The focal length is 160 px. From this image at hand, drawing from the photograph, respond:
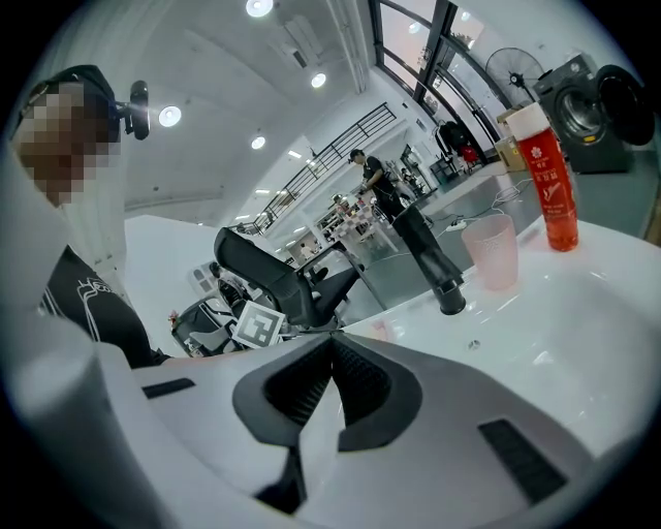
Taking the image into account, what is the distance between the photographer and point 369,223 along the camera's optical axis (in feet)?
6.426

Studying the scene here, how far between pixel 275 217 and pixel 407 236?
7.953m

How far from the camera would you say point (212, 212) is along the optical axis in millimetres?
6586

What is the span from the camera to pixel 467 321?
0.609 feet

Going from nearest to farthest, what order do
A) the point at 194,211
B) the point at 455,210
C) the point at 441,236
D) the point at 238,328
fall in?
the point at 238,328 → the point at 441,236 → the point at 455,210 → the point at 194,211

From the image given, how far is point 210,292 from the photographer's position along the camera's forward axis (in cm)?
260.5

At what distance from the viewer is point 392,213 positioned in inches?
88.74

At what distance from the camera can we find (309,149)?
18.403ft

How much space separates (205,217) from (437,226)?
31.283 feet

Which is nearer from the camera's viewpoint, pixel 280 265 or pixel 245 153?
pixel 280 265

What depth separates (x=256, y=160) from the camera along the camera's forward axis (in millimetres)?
5493

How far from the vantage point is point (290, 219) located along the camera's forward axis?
672.5 centimetres

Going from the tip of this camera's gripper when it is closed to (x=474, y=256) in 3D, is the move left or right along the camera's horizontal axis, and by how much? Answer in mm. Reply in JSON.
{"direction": "right", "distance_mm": 216}

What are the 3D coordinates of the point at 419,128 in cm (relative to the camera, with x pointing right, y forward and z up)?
(263.2, 368.0, 408.2)

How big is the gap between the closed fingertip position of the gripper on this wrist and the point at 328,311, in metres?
0.643

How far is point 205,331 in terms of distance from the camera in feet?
4.785

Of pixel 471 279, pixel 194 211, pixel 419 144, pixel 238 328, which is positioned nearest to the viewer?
pixel 238 328

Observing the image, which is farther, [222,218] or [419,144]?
[222,218]

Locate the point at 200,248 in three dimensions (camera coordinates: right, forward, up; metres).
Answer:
(-3.146, 2.972, 0.241)

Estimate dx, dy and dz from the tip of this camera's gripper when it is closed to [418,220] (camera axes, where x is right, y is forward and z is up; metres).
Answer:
(0.121, 0.090, 0.106)

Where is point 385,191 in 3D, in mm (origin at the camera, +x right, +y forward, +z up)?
(742, 2156, 998)

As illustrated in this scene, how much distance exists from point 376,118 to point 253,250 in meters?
6.684

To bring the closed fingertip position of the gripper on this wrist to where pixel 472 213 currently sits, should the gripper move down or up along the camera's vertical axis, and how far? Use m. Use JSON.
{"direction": "up", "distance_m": 0.587}

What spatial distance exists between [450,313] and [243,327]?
330 millimetres

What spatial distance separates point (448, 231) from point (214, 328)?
3.016 meters

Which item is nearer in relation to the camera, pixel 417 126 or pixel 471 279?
pixel 471 279

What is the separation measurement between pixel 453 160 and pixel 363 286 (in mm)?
4517
